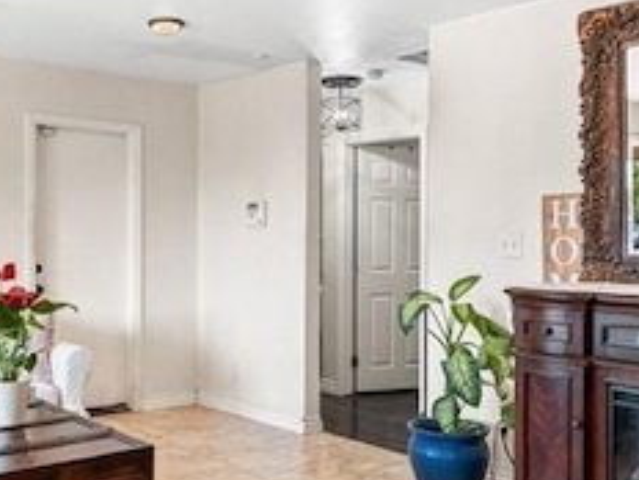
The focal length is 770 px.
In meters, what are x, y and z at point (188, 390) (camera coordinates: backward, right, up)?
(-5.76, -1.02, -1.14)

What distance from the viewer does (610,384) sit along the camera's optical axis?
10.3 feet

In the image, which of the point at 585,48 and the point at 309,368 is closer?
the point at 585,48

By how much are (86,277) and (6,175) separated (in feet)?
2.97

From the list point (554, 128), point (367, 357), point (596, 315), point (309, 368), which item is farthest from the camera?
point (367, 357)

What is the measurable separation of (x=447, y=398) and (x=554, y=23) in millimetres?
1852

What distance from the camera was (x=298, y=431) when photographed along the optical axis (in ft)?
16.4

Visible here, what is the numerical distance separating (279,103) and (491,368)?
93.3 inches

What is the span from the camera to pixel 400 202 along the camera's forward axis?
6.61m

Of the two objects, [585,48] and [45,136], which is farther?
[45,136]

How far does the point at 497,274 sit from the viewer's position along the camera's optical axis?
4.00 meters

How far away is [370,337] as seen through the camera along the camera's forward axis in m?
6.47

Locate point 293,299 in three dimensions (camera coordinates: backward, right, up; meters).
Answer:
(-5.08, -0.20, -0.39)

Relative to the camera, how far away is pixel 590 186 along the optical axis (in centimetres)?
362

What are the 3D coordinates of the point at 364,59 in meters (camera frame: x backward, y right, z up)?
(-5.09, 0.26, 1.17)

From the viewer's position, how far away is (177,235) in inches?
225

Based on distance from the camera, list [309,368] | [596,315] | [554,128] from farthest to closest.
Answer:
[309,368]
[554,128]
[596,315]

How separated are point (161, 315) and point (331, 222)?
5.52 feet

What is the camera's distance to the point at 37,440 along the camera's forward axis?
2626mm

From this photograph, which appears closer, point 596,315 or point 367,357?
point 596,315

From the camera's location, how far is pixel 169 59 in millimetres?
4949

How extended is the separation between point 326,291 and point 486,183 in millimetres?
2578

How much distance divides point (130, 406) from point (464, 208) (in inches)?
112
